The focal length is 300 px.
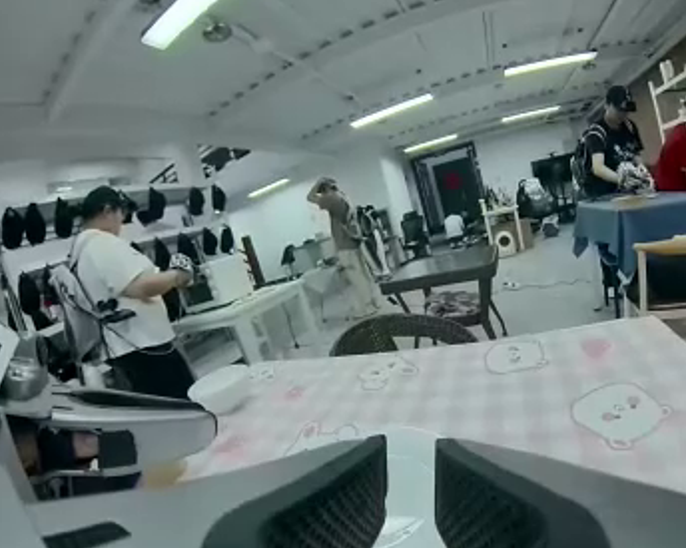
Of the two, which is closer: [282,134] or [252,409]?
[252,409]

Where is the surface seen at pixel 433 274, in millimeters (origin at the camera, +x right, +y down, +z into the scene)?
(459, -2, 1486)

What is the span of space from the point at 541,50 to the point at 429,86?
1.72 meters

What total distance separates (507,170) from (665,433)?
5.64 m

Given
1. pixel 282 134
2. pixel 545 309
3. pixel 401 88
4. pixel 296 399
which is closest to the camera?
pixel 296 399

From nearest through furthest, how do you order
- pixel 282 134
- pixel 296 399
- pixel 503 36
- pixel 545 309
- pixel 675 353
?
1. pixel 675 353
2. pixel 296 399
3. pixel 545 309
4. pixel 503 36
5. pixel 282 134

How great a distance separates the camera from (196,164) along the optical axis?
135.65 inches

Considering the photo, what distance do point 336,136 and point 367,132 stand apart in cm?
54.9

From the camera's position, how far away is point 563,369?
26.7 centimetres

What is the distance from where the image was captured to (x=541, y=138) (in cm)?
435.4

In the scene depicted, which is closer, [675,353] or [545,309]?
[675,353]

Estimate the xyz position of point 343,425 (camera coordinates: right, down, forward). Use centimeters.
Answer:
(-0.4, 17.2, 32.4)

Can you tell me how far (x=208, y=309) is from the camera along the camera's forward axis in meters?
1.83

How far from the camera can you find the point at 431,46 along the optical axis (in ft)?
9.76

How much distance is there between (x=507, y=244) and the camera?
429.1 cm

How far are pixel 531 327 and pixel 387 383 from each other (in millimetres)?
2011

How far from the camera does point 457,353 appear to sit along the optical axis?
0.40m

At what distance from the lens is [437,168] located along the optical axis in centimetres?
506.2

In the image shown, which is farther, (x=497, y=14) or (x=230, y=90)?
(x=230, y=90)

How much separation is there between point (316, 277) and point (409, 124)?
134.35 inches

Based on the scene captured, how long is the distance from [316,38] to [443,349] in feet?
10.71

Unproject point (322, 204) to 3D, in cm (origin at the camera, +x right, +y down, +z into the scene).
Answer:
(-23.7, -75.2, 327.6)

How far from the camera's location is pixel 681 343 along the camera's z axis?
199mm
